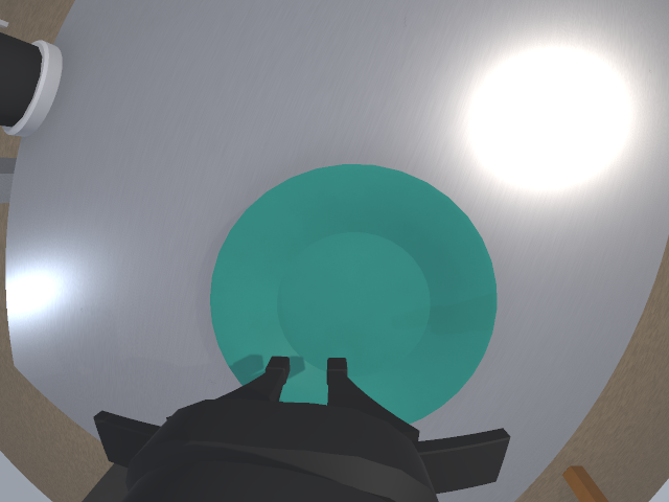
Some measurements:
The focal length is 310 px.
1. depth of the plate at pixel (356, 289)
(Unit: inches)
The plate at pixel (356, 289) sits about 6.7 inches away.
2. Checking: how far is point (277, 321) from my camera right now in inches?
6.9 inches.
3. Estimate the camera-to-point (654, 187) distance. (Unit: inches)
It's 5.9 inches away.
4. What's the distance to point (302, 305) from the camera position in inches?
The depth is 6.8 inches.
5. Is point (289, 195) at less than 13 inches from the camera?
yes
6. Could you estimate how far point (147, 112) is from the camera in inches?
I'd say 6.5 inches.
